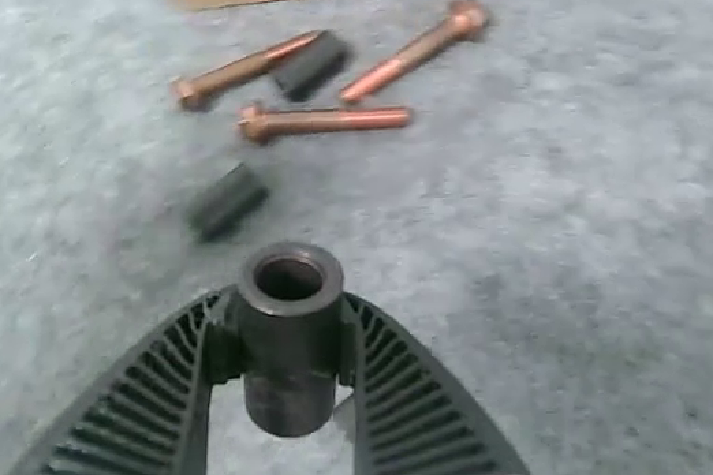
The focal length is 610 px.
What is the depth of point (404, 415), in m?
0.09
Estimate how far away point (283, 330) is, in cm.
11.0
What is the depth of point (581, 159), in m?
0.25
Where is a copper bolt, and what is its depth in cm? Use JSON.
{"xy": [467, 18], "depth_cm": 27.9}
